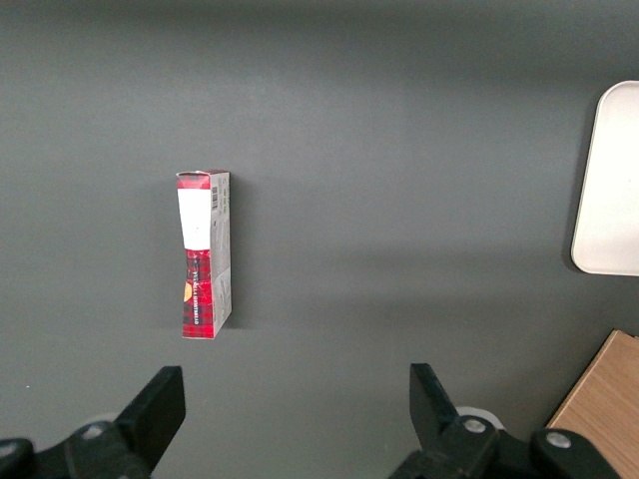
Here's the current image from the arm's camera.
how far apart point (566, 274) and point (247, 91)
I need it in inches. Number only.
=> 20.1
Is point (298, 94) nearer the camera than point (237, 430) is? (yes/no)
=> yes
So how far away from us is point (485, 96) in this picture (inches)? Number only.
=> 19.6
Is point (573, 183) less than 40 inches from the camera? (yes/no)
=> yes
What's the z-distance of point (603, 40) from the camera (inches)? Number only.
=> 19.2
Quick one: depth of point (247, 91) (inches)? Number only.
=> 19.5
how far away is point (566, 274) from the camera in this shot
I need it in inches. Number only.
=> 21.7
